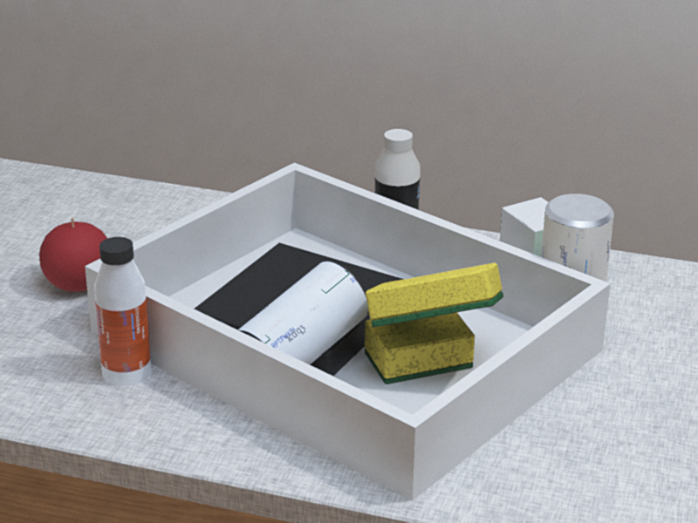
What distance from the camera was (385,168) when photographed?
60.80 inches

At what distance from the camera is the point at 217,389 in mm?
1321

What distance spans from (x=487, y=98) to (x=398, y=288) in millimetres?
659

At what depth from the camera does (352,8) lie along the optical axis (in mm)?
1890

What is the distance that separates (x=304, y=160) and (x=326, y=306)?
72.9 cm

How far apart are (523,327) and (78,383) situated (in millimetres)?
435

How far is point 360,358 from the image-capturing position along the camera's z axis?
1380 mm

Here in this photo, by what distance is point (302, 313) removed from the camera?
130.6 centimetres

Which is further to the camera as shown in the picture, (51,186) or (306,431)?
(51,186)

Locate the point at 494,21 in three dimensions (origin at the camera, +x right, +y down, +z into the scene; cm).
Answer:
(18.5, -30.6, 184.0)

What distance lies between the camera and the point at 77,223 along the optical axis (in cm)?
147.6

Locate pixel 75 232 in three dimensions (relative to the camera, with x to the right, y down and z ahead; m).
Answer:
(-0.276, -0.030, 1.460)

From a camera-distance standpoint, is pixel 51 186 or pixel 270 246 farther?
pixel 51 186

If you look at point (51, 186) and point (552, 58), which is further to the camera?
point (552, 58)

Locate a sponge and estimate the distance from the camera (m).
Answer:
[420,348], 1.334 m

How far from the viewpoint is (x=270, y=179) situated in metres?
1.55

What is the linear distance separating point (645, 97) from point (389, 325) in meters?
0.64

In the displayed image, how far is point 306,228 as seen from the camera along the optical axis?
5.235ft
